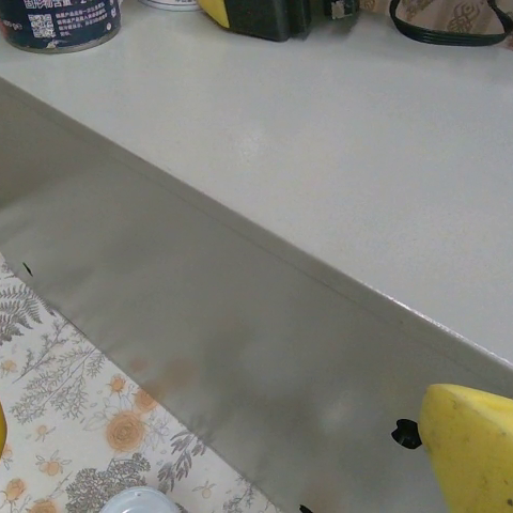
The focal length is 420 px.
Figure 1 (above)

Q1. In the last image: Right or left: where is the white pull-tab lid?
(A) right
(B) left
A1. (B)

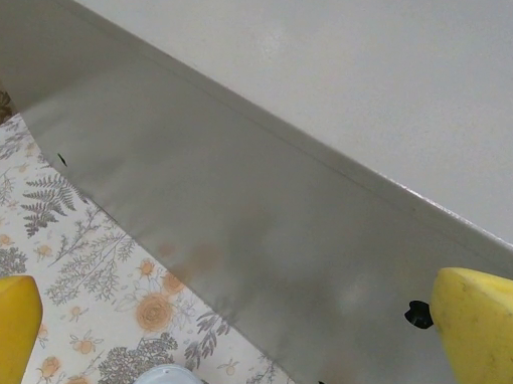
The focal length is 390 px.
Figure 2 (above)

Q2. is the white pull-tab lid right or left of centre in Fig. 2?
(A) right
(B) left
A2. (B)

